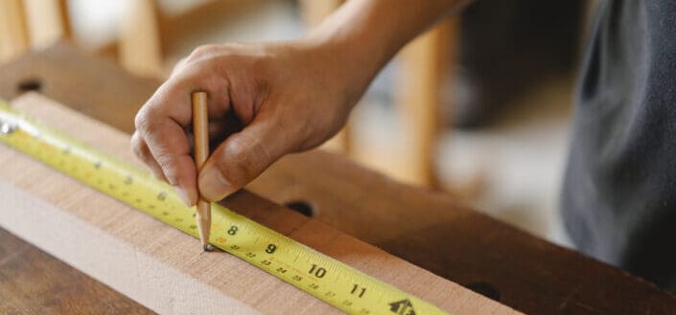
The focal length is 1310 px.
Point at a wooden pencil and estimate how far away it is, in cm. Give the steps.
Pixel: (199, 163)
Endpoints: (199, 92), (205, 249)
Apparent size = sqrt((205 - 199)^2 + (249 - 92)^2) = 157 px
Physical size ≈ 8.7 cm
Depth = focal length * physical size / apparent size = 1310 * 8.7 / 157 = 72.6 cm
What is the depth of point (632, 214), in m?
0.798
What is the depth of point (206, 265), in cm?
71.3
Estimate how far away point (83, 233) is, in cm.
74.8
